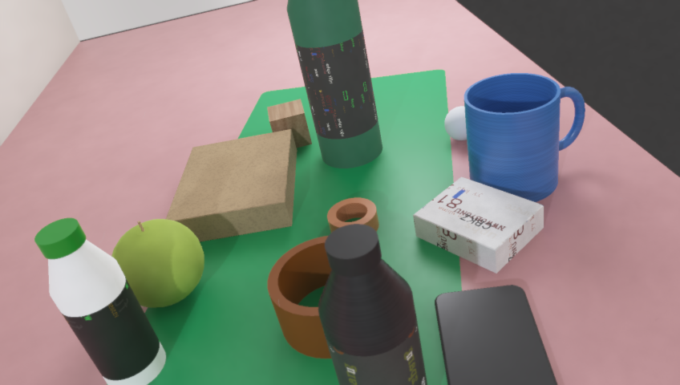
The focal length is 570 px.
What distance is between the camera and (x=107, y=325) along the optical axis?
41.9cm

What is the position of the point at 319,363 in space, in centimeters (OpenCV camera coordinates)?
(-1.6, 13.3, 44.3)

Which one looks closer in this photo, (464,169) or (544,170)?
(544,170)

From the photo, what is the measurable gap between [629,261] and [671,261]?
3.1cm

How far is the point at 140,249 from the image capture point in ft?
1.611

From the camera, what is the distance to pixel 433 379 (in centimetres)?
41.2

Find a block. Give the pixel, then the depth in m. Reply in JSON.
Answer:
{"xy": [290, 120], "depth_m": 0.719}

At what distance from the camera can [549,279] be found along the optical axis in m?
0.472

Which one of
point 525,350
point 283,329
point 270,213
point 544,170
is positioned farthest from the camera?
point 270,213

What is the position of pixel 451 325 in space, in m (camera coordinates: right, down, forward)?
(0.086, 0.102, 0.439)

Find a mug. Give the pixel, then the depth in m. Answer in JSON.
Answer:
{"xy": [520, 137], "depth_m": 0.517}

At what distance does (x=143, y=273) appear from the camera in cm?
48.6

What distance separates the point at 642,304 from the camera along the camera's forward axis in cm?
43.3

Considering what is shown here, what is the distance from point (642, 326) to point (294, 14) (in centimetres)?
42.2

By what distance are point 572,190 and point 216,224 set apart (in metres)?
0.361

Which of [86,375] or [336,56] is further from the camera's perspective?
[336,56]

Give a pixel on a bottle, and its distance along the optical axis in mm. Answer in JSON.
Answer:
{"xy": [99, 305], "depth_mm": 409}

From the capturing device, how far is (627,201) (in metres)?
0.533

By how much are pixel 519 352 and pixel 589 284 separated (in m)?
0.098

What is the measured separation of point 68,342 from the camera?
0.519 meters

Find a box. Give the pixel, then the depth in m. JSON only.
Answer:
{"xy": [237, 187], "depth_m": 0.622}
